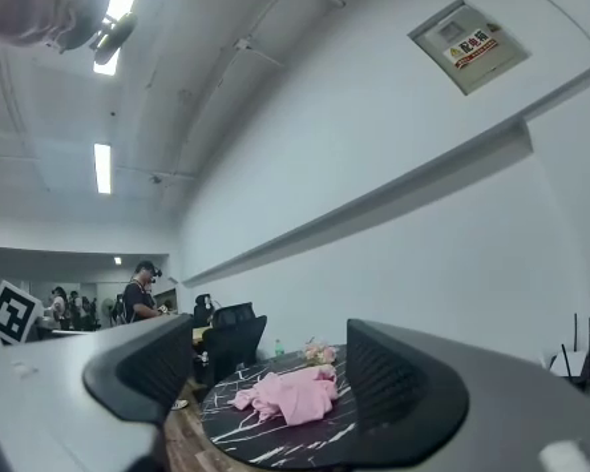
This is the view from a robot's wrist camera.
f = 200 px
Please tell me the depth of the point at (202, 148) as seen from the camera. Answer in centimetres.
249.2 centimetres
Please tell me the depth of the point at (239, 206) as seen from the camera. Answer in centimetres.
204.0 centimetres
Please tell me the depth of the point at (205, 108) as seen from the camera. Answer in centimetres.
180.4 centimetres
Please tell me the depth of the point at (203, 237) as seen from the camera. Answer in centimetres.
275.5 centimetres
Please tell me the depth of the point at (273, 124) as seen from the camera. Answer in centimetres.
165.9 centimetres
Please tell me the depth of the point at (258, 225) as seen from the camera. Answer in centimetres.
179.2 centimetres
